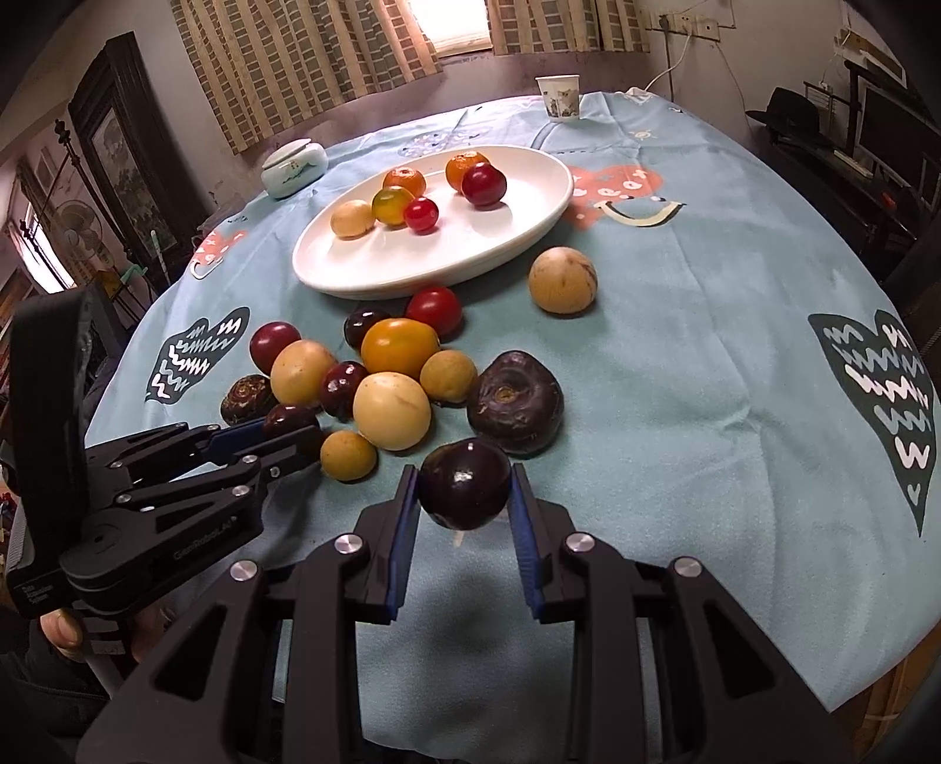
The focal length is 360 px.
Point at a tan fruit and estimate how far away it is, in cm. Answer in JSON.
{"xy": [449, 372], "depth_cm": 17.5}
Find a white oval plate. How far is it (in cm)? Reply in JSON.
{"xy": [383, 264], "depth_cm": 28.1}
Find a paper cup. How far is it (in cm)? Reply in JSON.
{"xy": [560, 91], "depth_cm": 41.2}
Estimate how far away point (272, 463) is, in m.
0.14
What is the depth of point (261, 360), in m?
0.22
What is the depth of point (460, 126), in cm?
53.2
